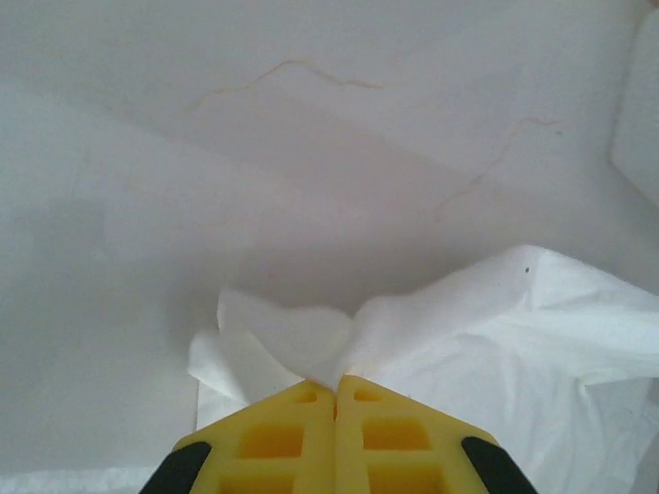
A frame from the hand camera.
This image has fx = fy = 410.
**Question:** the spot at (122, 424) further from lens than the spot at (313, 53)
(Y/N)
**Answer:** N.

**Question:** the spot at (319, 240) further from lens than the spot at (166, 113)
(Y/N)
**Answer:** Y.

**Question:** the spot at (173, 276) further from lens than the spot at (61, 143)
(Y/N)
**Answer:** Y.

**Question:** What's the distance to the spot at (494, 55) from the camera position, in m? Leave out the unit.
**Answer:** 0.339

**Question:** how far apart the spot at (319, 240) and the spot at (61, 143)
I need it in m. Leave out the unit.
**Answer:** 0.144

